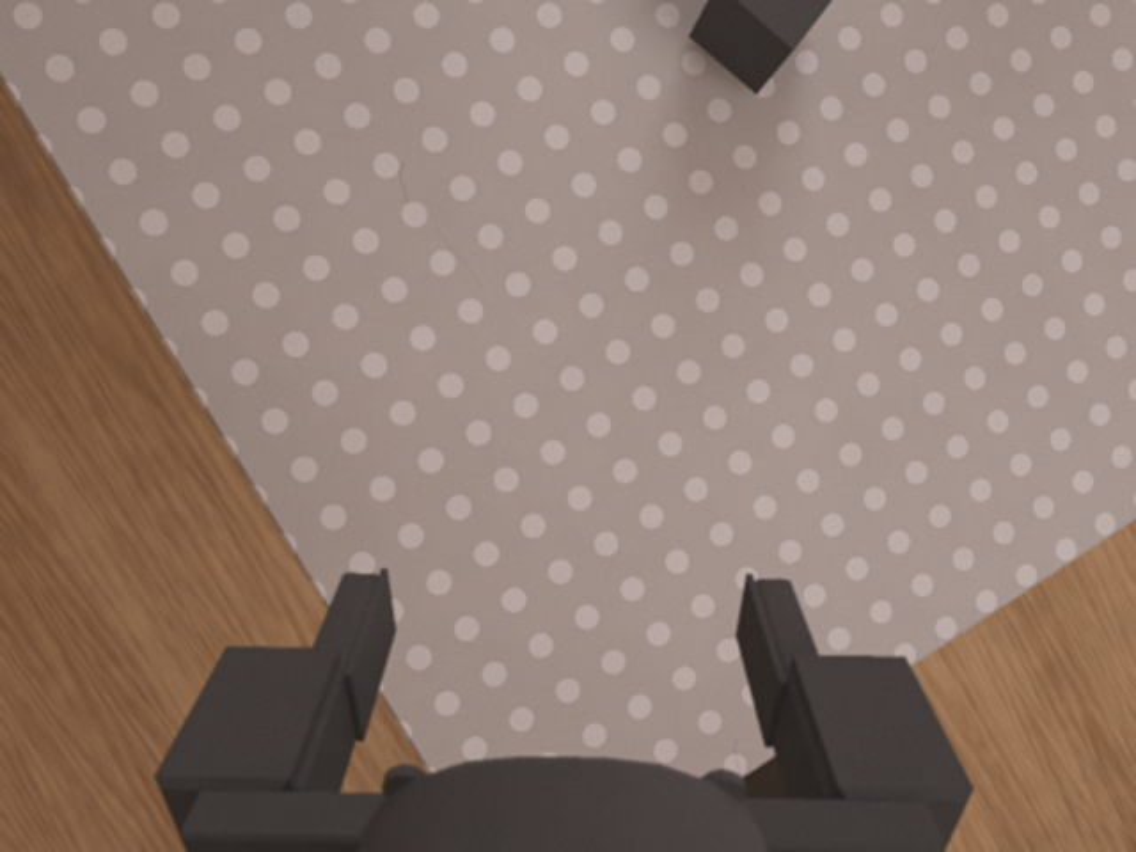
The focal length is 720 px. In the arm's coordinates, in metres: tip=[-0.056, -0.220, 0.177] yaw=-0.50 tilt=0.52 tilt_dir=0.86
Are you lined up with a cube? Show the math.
Cube: at (755, 34)
Going straight down, the gripper lands at: (527, 512)
Offset right in the image ≈ 0.070 m
Offset up in the image ≈ 0.157 m
Image right, in the arm's axes = (cos(yaw), sin(yaw)) = (cos(-0.50), sin(-0.50)) = (0.878, -0.479)
Image up, in the arm's axes = (-sin(yaw), cos(yaw)) = (0.479, 0.878)
Move = offset right · image right + offset up · image up = 0.070 · (0.878, -0.479) + 0.157 · (0.479, 0.878) = (0.137, 0.104) m
Goal = tip + move = (-0.056, -0.220) + (0.137, 0.104) = (0.081, -0.116) m
Length of the move = √(0.137² + 0.104²) = 0.172 m
Lined up (within 0.02 m)? 0.172 ≥ 0.02, so no
